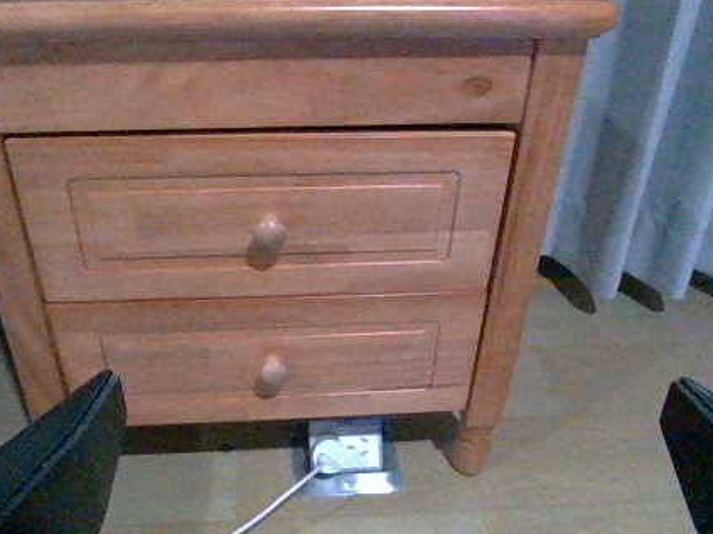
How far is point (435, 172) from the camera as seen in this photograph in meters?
0.493

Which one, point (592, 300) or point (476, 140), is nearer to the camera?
point (476, 140)

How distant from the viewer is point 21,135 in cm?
44.1

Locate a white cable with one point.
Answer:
[238, 533]

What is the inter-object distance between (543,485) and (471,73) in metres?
0.467

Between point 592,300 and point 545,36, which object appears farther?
point 592,300

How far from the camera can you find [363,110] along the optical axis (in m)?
0.457

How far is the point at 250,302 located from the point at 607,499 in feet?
1.459

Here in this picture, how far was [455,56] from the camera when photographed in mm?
450

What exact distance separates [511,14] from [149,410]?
427 millimetres

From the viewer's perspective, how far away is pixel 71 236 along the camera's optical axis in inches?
18.94

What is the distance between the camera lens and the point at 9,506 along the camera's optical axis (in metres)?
0.069

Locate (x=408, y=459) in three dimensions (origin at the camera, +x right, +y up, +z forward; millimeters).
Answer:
(57, -212, 746)

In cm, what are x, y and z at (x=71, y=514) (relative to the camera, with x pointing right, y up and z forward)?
(-3.6, -3.1, 8.3)

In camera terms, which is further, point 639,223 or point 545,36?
point 639,223

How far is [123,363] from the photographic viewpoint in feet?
1.784

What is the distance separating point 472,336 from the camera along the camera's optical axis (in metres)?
0.583

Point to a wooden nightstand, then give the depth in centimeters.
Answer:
(255,16), 40.6 centimeters

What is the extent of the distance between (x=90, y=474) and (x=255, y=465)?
26.48 inches
